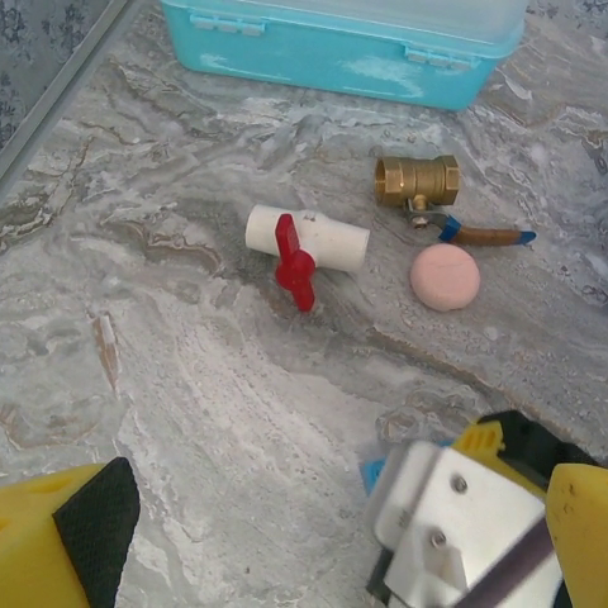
Operator: Given the round pink disc, is the bright blue bin at pixel (241,38) left or right of it in the image?
Robot: left
Operator: On the screen, to get to the round pink disc, which vertical direction does the bright blue bin at pixel (241,38) need to take?
Robot: down
Operator: Would the fingertips go beyond being level with the bright blue bin at pixel (241,38) if the gripper moved 7.2 inches the way it points? True or false?
Robot: False.
